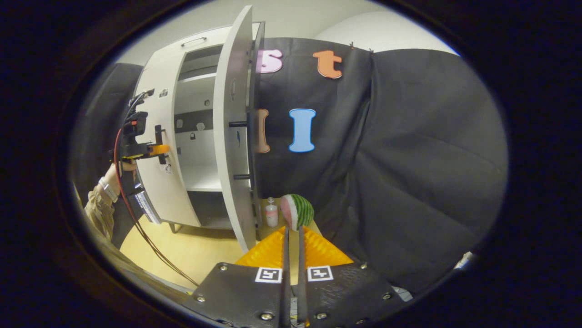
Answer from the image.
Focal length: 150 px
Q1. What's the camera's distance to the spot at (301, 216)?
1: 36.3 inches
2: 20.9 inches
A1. 2

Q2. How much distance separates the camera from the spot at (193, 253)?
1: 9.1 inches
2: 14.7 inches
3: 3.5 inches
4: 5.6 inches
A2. 2

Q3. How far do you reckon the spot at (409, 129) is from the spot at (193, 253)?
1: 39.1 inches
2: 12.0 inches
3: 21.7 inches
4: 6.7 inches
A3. 1

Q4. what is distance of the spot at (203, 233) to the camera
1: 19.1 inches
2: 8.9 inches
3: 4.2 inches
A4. 1

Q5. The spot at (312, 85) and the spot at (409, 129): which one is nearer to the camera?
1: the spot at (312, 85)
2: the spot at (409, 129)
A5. 2

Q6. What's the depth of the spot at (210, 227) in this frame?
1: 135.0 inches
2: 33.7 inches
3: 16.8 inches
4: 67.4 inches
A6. 3

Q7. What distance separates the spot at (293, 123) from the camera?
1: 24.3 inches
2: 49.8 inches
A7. 1

